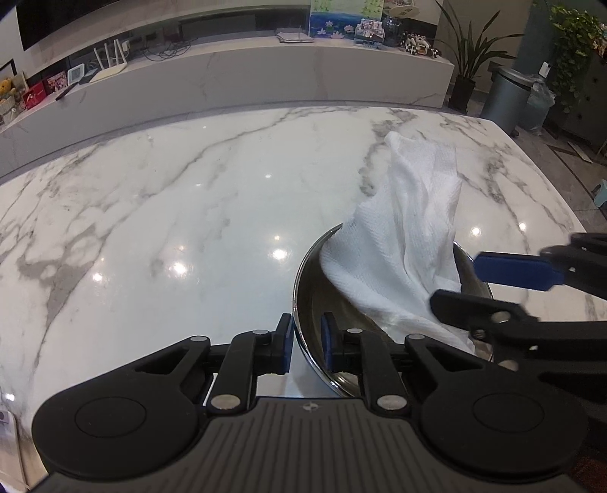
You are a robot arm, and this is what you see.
Question: Which of these is closer to the viewer: the white marble table located at (171, 212) or the white cloth located at (410, 228)?
Answer: The white cloth.

Question: In this picture, how far from the camera is the steel bowl located at (307, 300)?
Answer: Approx. 15.7 centimeters.

Question: For this image, is the spot at pixel (442, 41) less than 50 centimeters away from the camera?
Answer: No.

Question: Depth to the spot at pixel (84, 253), please.
Answer: Approx. 24.2 centimeters.

Question: The grey bin located at (505, 99) — depth?
Answer: Approx. 120.9 centimeters.

